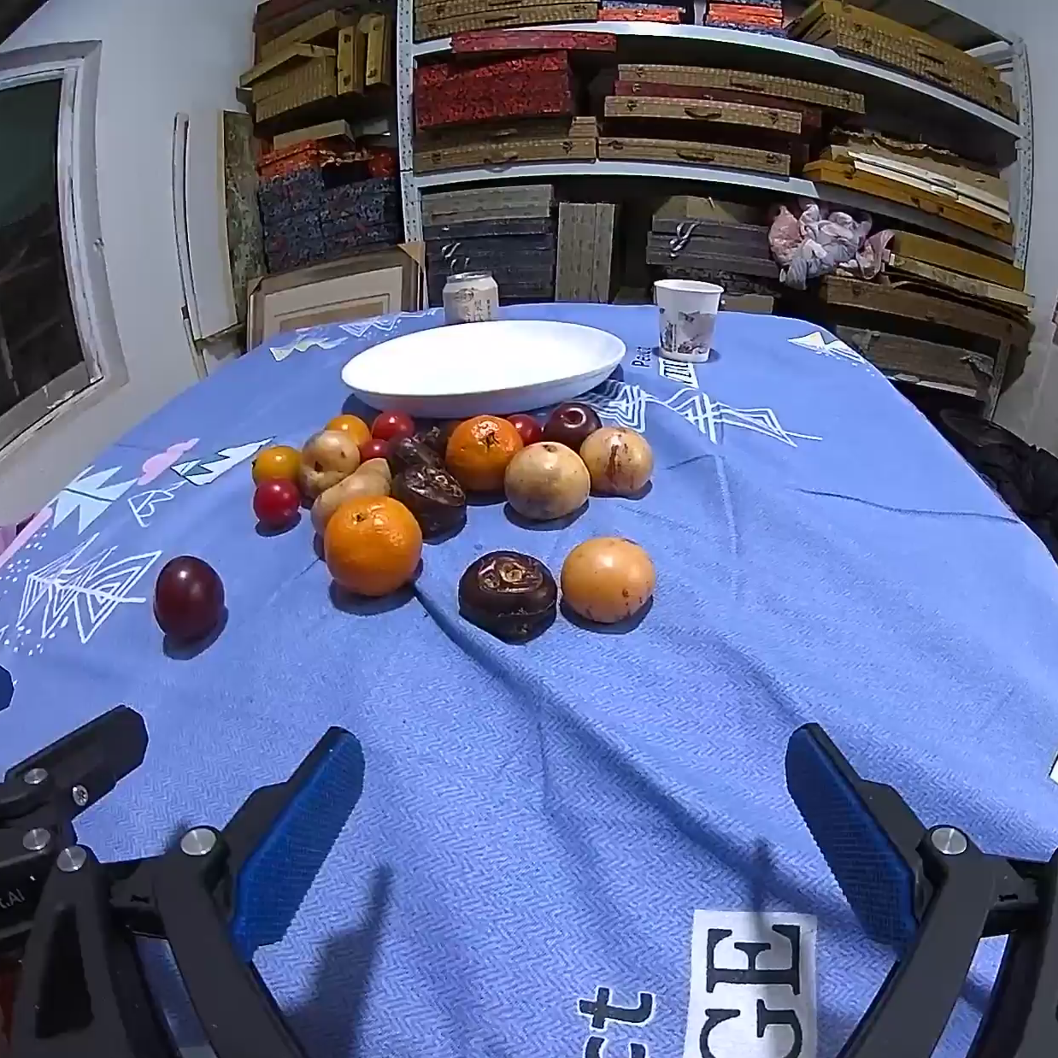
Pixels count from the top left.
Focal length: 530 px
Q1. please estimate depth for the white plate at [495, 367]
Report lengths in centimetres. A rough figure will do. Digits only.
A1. 48

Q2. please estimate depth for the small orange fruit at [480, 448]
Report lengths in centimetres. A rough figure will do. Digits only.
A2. 29

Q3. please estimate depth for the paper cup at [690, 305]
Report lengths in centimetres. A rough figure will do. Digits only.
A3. 48

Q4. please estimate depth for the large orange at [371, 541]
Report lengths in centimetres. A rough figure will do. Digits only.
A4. 22

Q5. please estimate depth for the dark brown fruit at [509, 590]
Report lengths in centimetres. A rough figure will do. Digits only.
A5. 21

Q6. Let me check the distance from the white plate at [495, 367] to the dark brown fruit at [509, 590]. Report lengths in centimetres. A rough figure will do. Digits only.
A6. 35

